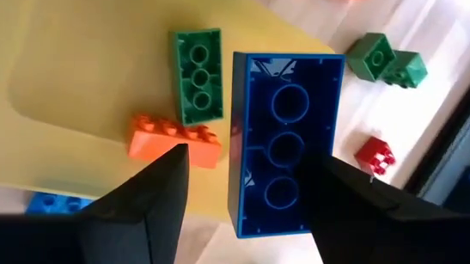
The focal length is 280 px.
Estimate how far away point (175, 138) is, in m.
0.186
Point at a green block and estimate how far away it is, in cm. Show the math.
Pixel: (198, 76)
Opposite edges: (195, 31), (200, 123)
Size in pixels = √((200 - 195)² + (123 - 31)²) = 92 px
Actual size ≈ 6.3 cm
Depth = focal length · actual size / size in pixels = 280 · 6.3 / 92 = 19.2 cm
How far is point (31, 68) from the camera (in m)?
0.171
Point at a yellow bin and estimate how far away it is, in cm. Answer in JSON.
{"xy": [66, 61], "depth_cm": 17.7}
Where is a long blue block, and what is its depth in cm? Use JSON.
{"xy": [284, 142], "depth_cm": 9.6}
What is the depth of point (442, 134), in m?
0.365
